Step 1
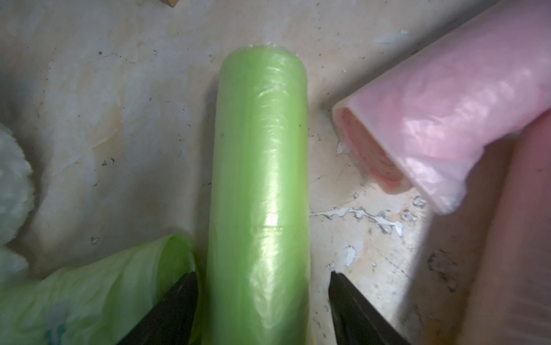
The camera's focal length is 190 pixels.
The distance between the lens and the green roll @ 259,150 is 8.5 centimeters.
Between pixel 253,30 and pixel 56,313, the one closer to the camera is pixel 56,313.
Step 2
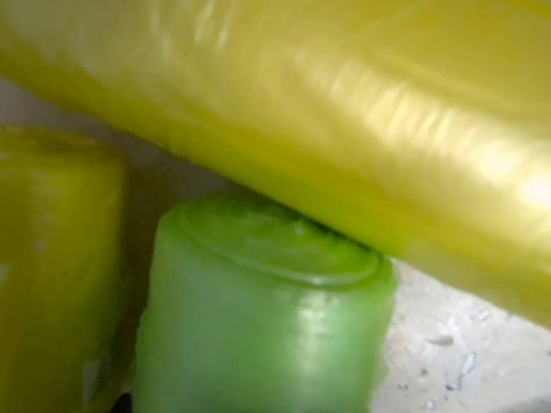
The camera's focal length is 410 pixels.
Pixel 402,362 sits 11.2 centimeters from the camera.
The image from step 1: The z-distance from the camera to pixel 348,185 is 12.0 centimeters.
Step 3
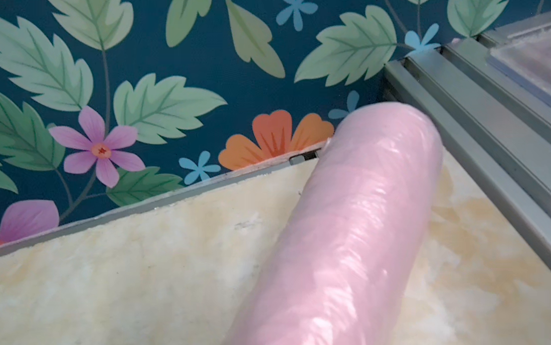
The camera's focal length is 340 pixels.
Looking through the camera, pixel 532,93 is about 20.9 centimeters away.
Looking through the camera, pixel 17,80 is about 24.7 centimeters away.
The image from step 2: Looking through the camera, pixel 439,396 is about 11.3 centimeters away.
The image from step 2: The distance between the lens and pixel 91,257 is 8.0 centimeters.
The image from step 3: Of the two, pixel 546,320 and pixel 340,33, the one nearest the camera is pixel 546,320.
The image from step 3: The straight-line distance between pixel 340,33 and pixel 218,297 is 19.5 centimeters.
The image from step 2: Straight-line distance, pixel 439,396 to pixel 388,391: 1.3 centimeters.
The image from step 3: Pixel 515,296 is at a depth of 12.8 centimeters.
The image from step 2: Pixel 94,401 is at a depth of 8.5 centimeters.
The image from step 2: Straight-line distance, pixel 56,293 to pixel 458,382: 9.8 centimeters.
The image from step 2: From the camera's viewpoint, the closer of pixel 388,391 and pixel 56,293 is pixel 56,293.
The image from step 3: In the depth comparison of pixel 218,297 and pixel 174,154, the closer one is pixel 218,297.
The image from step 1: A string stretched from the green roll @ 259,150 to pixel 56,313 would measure 12.5 centimeters.
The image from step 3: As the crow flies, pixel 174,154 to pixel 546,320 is 26.6 centimeters.
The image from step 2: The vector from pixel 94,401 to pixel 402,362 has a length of 7.5 centimeters.
